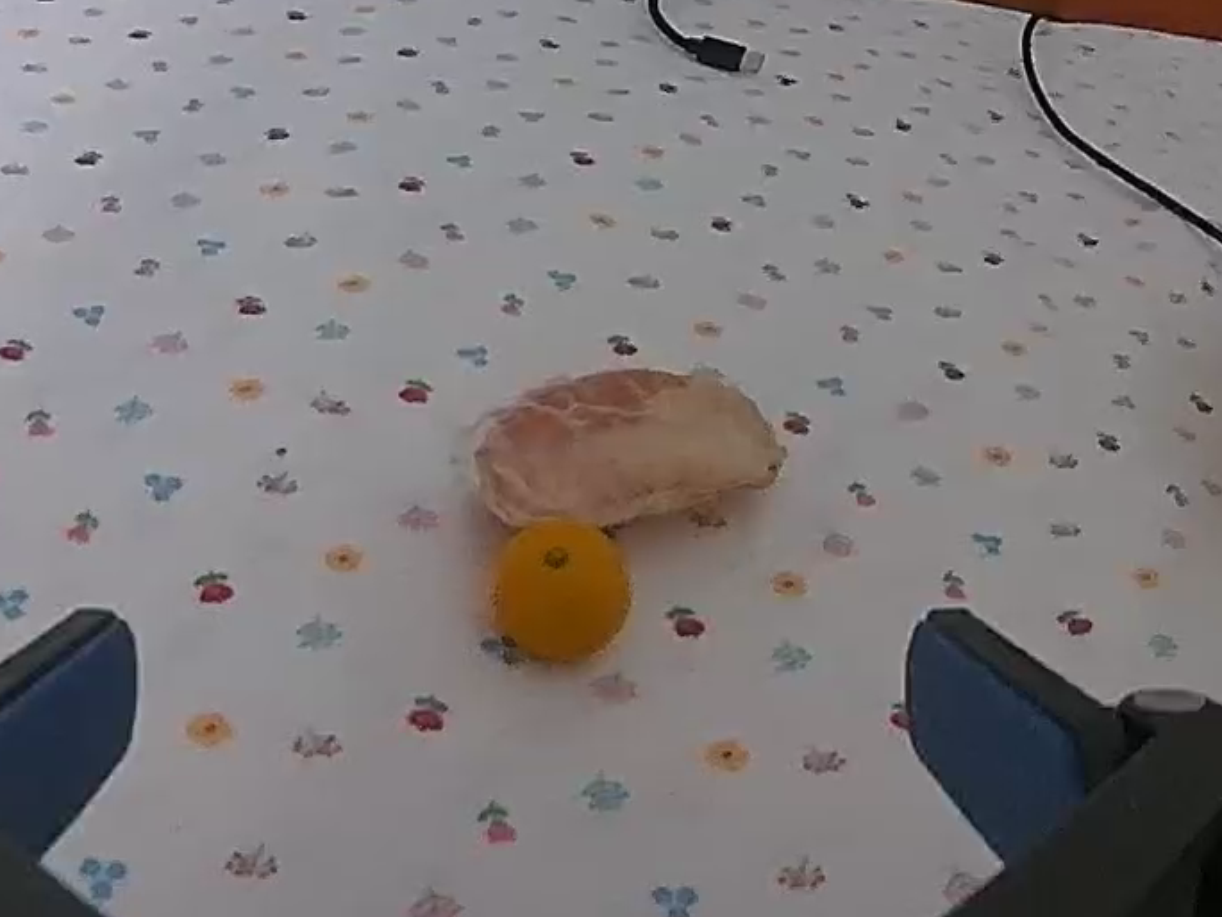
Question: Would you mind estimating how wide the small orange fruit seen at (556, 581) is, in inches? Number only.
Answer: 0.9

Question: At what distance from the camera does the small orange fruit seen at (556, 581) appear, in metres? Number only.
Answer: 0.226

